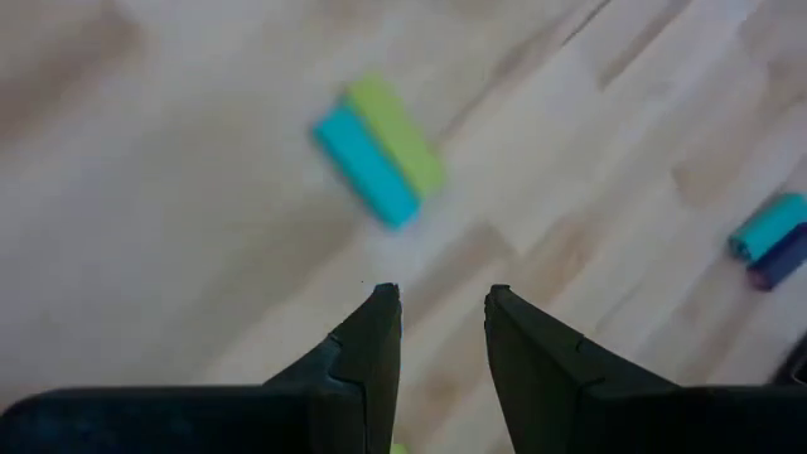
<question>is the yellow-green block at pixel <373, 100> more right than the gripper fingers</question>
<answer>no</answer>
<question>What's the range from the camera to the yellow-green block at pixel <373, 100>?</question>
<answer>9 inches or so.</answer>
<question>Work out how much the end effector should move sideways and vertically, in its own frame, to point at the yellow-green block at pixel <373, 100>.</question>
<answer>Move the gripper 1 inch to the left and 2 inches up.</answer>
